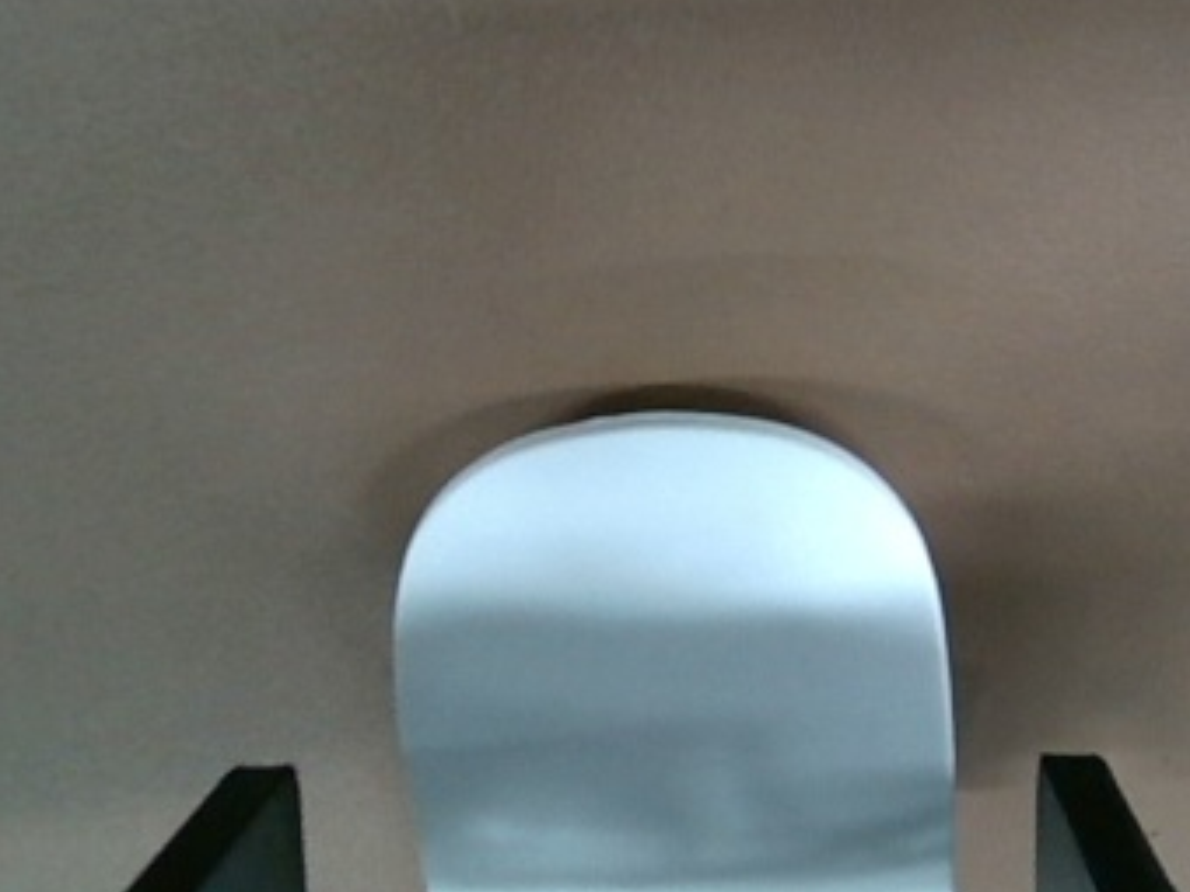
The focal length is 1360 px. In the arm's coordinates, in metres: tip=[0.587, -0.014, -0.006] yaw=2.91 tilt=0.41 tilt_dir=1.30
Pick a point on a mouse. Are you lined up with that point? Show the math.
Mouse: at (677, 722)
Going straight down, the gripper lands at: (674, 797)
Offset right in the picture ≈ 0.001 m
Offset up in the picture ≈ 0.021 m
Picture right, in the arm's axes = (cos(yaw), sin(yaw)) = (cos(2.91), sin(2.91)) = (-0.973, 0.230)
Picture up, in the arm's axes = (-sin(yaw), cos(yaw)) = (-0.230, -0.973)
Move = offset right × picture right + offset up × picture up = 0.001 × (-0.973, 0.230) + 0.021 × (-0.230, -0.973) = (-0.006, -0.020) m
Target = tip + move = (0.587, -0.014) + (-0.006, -0.020) = (0.581, -0.034) m
Distance to move = √((-0.006)² + (-0.020)²) = 0.021 m
Lined up (within 0.02 m)? 0.021 ≥ 0.02, so no
